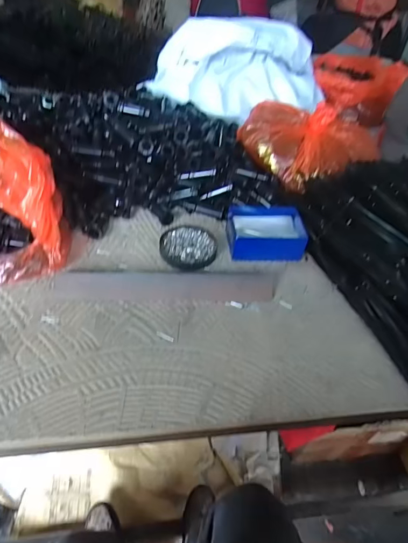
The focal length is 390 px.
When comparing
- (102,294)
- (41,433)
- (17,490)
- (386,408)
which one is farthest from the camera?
(17,490)

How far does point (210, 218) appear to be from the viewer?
0.650 metres

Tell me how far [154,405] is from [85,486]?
70.6 centimetres

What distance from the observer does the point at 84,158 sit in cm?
59.9

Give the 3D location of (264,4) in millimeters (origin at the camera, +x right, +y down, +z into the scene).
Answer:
(229, -1022, 1478)

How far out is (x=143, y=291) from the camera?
1.689 ft

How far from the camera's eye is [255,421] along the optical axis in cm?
40.5

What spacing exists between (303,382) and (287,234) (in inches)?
9.77

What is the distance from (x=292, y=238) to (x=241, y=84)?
428mm

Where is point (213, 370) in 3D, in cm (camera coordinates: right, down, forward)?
(1.1, 11.4, 44.3)

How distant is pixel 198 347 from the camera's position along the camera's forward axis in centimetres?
46.4

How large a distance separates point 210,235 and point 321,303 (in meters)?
0.195

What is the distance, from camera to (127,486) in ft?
3.107

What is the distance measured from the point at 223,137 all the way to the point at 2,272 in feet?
1.461

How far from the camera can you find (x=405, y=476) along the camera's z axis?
1.147 metres

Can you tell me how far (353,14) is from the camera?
2361 millimetres

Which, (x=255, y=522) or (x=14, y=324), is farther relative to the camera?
(x=255, y=522)

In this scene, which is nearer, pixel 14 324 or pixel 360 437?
pixel 14 324

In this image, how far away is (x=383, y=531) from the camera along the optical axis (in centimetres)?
101.9

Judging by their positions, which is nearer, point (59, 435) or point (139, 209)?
point (59, 435)

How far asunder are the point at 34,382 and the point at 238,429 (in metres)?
0.221

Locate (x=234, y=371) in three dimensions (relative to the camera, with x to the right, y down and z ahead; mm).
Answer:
(36, 115, 445)

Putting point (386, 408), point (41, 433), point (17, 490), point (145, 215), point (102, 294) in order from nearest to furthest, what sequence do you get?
point (41, 433) → point (386, 408) → point (102, 294) → point (145, 215) → point (17, 490)
